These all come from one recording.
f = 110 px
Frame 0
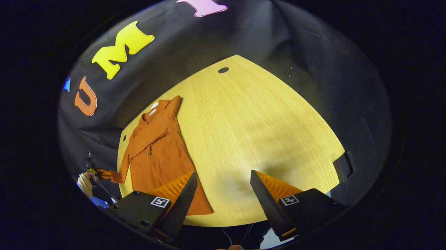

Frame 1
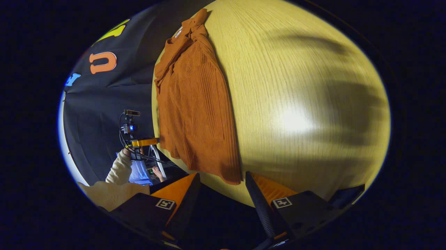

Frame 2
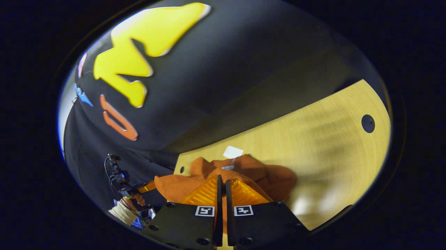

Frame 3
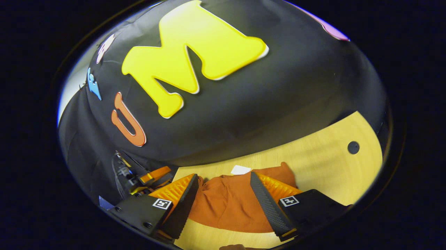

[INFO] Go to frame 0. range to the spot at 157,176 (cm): 29.2
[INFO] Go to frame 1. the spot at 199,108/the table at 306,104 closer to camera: table at 306,104
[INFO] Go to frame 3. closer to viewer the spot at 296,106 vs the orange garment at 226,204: spot at 296,106
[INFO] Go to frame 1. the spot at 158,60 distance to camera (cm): 56.8
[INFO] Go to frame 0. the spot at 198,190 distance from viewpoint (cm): 23.1
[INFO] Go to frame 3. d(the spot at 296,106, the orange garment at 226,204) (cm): 42.5
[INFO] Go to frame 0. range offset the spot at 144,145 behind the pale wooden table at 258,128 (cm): 13.4
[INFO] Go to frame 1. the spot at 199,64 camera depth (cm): 16.7
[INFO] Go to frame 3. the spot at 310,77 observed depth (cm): 16.7
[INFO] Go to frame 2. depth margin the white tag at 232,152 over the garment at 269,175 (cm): 16.6
